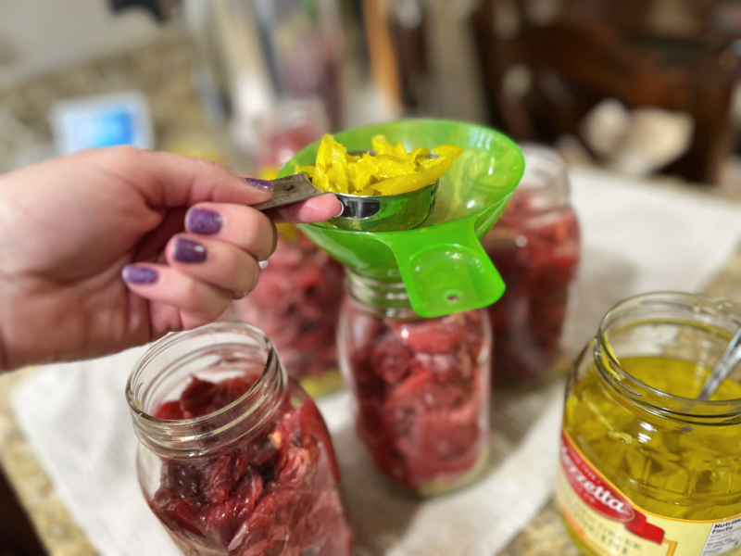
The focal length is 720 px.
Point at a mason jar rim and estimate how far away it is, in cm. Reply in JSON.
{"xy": [215, 416], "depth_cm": 35.8}
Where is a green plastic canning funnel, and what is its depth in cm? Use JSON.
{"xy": [449, 225], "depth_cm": 34.6}
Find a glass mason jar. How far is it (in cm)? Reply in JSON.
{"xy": [533, 271], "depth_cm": 51.6}
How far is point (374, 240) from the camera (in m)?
0.352
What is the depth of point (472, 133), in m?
0.412
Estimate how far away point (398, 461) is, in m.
0.469
